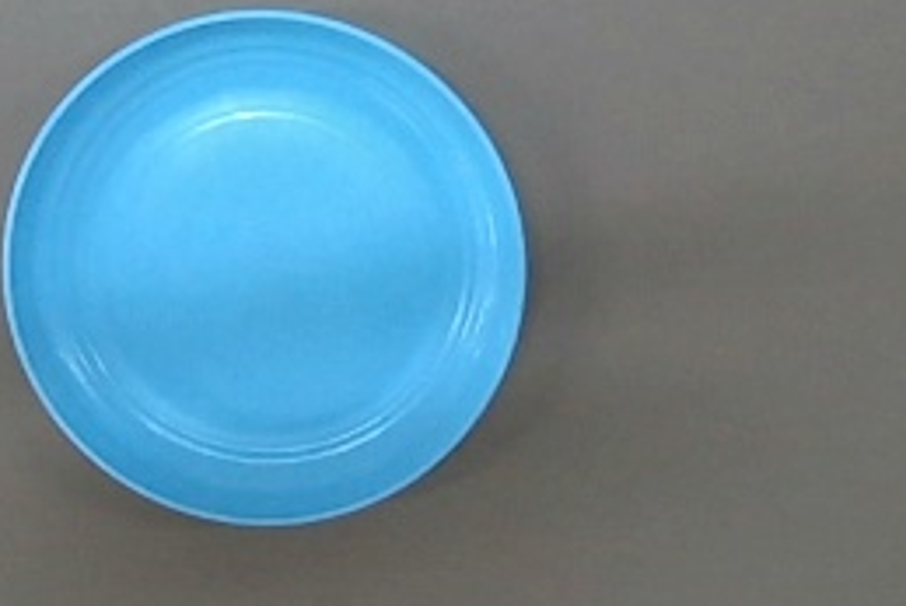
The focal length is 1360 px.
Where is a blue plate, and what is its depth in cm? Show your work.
Location: (267, 253)
Edges: (5, 267), (522, 267)
Size in pixels = 522 − 5 = 517 px
Physical size ≈ 19.6 cm
Depth = focal length × physical size / size in pixels = 1360 × 19.6 / 517 = 51.6 cm
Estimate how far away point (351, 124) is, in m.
0.524
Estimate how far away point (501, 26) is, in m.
0.525
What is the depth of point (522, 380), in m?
0.539
